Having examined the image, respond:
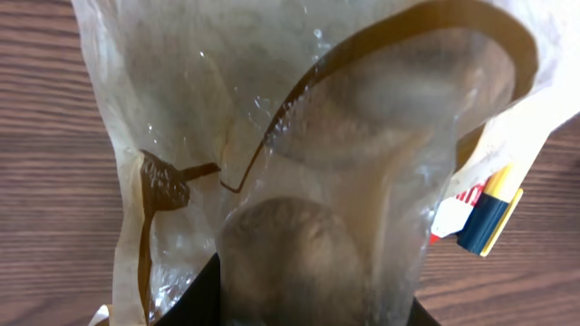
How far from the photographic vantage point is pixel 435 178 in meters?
0.164

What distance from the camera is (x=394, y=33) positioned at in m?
0.157

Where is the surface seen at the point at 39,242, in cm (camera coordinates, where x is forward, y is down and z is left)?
(15.1, 4.0, 13.0)

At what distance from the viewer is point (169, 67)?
0.141 m

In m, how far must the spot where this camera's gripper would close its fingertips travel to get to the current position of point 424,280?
0.137

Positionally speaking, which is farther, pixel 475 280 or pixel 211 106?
pixel 475 280

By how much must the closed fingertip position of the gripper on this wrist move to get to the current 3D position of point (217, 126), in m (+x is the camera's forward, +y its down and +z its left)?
(0.057, -0.053, 0.037)

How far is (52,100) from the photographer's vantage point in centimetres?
13.5

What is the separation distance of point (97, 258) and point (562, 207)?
28.5cm

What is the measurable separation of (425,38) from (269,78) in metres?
0.088

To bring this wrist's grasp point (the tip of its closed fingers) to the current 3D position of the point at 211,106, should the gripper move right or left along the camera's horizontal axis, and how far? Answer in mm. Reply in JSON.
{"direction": "left", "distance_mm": 39}

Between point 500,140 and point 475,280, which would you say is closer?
point 500,140

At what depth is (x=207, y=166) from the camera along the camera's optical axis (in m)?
0.155

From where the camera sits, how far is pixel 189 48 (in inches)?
5.53

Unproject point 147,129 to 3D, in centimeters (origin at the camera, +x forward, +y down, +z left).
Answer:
(14.4, -1.7, 7.1)

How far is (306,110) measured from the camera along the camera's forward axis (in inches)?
6.07

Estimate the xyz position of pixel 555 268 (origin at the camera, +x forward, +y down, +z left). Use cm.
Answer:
(20.4, 7.3, -18.5)

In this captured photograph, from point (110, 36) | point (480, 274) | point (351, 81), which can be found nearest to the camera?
point (110, 36)

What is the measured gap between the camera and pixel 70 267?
15.6 centimetres

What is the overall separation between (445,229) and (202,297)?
154 millimetres

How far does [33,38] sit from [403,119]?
0.183 meters

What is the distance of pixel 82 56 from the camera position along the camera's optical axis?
0.432 ft

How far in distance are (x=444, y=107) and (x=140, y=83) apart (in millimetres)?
160

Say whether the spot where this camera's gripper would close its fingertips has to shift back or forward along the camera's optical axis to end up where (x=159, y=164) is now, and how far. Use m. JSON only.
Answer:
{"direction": "forward", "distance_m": 0.054}

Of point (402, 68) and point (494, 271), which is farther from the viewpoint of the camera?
point (494, 271)

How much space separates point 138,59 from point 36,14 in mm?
42

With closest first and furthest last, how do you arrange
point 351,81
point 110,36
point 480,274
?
point 110,36 < point 351,81 < point 480,274
